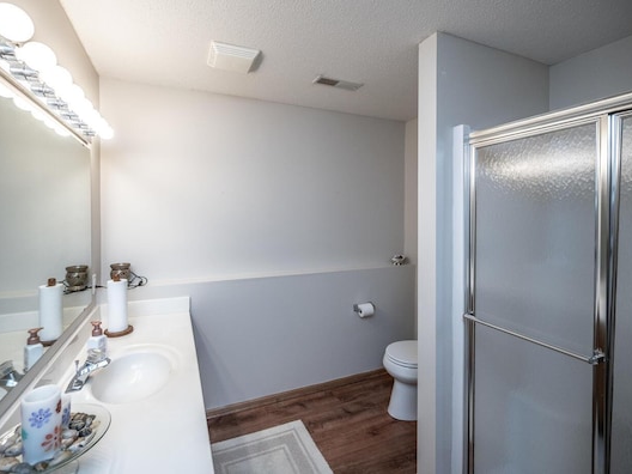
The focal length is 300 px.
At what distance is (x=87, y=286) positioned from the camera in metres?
1.52

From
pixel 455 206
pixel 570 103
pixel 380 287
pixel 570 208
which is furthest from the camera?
pixel 380 287

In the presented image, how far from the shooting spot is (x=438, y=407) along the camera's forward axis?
150cm

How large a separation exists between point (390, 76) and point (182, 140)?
147 centimetres

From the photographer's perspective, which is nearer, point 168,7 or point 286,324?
point 168,7

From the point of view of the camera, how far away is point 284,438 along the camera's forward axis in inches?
75.5

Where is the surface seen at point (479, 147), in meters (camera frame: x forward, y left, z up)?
(1.45, -0.77, 0.42)

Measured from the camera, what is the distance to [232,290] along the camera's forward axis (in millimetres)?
2139

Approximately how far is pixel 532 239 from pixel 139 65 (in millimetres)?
2326

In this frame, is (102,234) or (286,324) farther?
(286,324)

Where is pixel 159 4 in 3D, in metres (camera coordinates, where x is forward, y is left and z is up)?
(1.24, 0.67, 0.99)

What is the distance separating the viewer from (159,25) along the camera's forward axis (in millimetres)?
1371

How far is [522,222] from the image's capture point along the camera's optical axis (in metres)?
1.45

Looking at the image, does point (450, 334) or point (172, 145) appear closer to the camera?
point (450, 334)

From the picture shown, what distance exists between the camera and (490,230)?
1.46m

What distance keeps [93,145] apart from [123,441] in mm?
1633

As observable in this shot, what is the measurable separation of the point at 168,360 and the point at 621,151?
1.88m

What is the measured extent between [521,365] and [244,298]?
167cm

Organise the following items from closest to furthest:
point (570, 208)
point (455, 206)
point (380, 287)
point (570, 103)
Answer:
point (570, 208) → point (455, 206) → point (570, 103) → point (380, 287)

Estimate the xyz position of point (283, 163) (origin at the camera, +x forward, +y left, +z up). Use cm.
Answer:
(239, 27, 59)

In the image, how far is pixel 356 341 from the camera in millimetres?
2607

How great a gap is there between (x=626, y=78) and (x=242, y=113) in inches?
88.3

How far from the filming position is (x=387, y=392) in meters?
2.48
